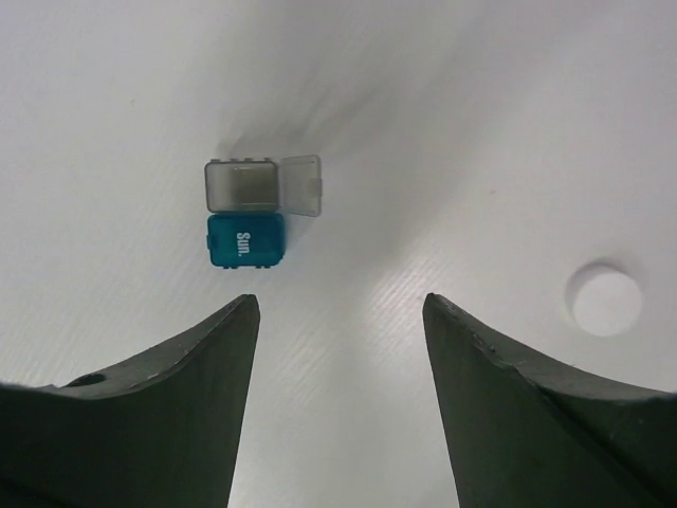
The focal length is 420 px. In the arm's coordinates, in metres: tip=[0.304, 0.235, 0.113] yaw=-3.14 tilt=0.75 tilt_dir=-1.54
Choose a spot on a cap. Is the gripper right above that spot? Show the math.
Cap: pixel (603, 300)
Where the gripper would land: (346, 262)
Error right in the image: about 0.151 m
Error up in the image: about -0.021 m
Image right, in the arm's axes = (cos(yaw), sin(yaw)) = (cos(-3.14), sin(-3.14)) = (-1.000, -0.002)
Image up, in the arm's axes = (-sin(yaw), cos(yaw)) = (0.002, -1.000)
Move = error right * image right + error up * image up = 0.151 * (-1.000, -0.002) + (-0.021) * (0.002, -1.000) = (-0.151, 0.021) m
Goal = tip + move = (0.304, 0.235) + (-0.151, 0.021) = (0.153, 0.256) m
Distance to move = sqrt((-0.151)^2 + 0.021^2) = 0.152 m
Lined up (within 0.02 m)? 0.152 >= 0.02, so no
